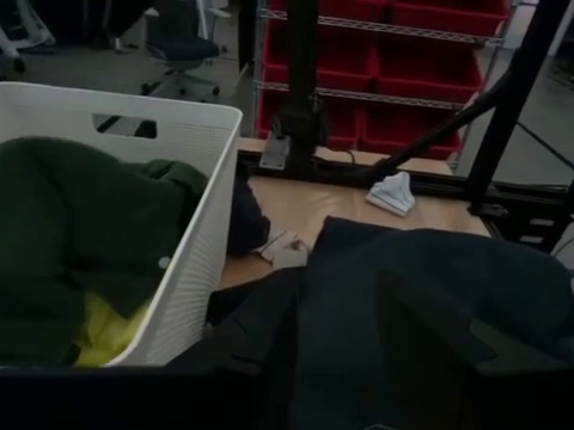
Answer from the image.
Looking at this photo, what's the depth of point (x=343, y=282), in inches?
about 12.2 inches

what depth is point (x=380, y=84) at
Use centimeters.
about 203.0 centimeters

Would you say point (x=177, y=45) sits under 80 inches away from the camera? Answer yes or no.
no

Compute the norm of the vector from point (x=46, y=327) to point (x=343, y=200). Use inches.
about 21.8 inches

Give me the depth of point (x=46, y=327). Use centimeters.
about 29.4 centimeters

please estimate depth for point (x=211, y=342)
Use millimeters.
about 65 millimeters

